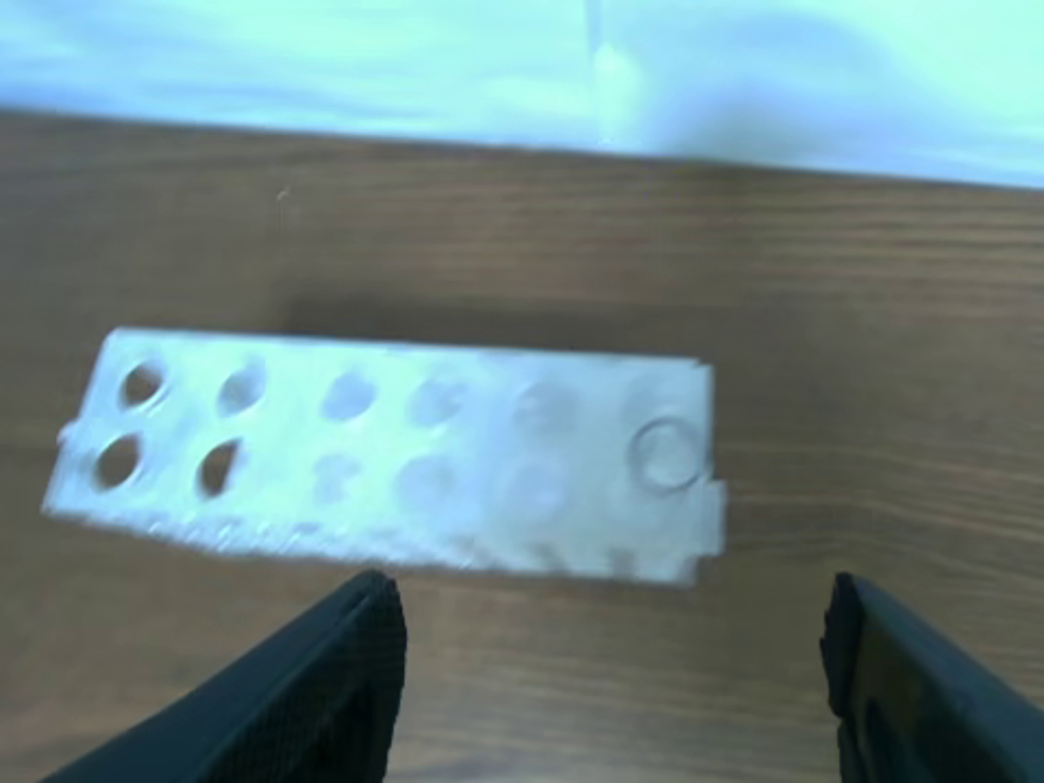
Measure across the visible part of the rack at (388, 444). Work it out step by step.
Actual span ≈ 18.3 cm
Edge pixels: (59, 433), (713, 473)
Span in the image = √((713 - 59)² + (473 - 433)²) = 655 px
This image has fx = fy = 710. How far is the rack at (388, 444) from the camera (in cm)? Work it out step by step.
Depth = focal length × actual span / span in the image = 710 × 18.3 / 655 = 19.8 cm
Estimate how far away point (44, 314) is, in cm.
31.6
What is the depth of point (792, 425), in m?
0.292
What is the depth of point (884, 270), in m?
0.316
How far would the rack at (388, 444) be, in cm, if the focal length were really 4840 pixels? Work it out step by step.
Depth = focal length × actual span / span in the image = 4840 × 18.3 / 655 = 135.2 cm
